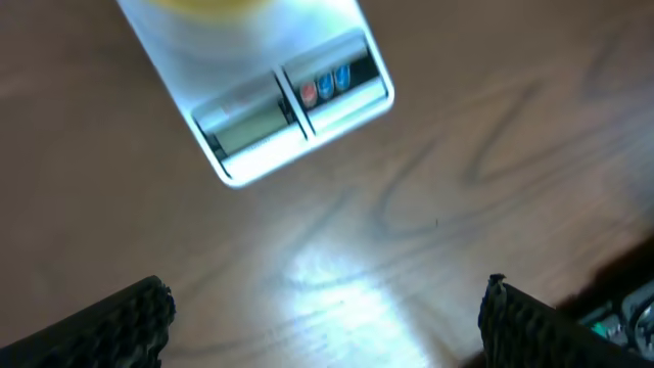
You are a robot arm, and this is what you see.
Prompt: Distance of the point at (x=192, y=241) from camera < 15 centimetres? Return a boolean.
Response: False

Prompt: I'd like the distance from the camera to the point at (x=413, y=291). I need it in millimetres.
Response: 298 millimetres.

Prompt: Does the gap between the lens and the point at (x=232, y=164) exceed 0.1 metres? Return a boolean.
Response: True

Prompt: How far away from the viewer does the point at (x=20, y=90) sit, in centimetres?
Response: 24.3 centimetres.

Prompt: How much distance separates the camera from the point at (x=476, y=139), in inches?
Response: 11.5 inches.

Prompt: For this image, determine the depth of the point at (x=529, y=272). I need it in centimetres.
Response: 31.1 centimetres.

